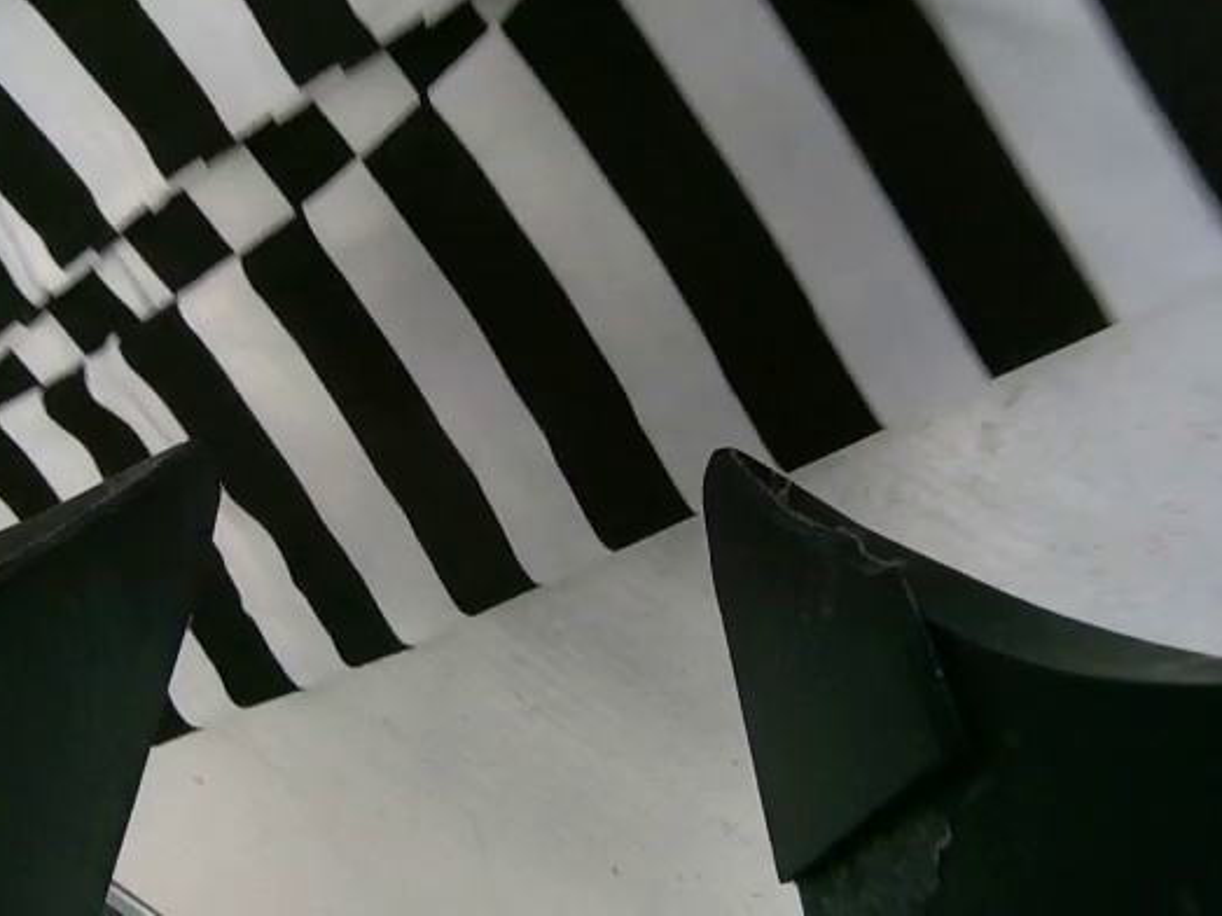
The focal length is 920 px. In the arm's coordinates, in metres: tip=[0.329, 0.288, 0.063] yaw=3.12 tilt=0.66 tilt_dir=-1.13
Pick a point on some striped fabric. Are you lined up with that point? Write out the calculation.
Striped fabric: at (456, 157)
Spot straight below the gripper: (534, 389)
Error right in the image ≈ -0.015 m
Error up in the image ≈ 0.046 m
Image right, in the arm's axes = (cos(yaw), sin(yaw)) = (cos(3.12), sin(3.12)) = (-1.000, 0.022)
Image up, in the arm's axes = (-sin(yaw), cos(yaw)) = (-0.022, -1.000)
Move = error right × image right + error up × image up = -0.015 × (-1.000, 0.022) + 0.046 × (-0.022, -1.000) = (0.014, -0.046) m
Goal = tip + move = (0.329, 0.288) + (0.014, -0.046) = (0.343, 0.242) m
Distance to move = √(0.014² + (-0.046)²) = 0.048 m
Lined up (within 0.02 m)? 0.048 ≥ 0.02, so no
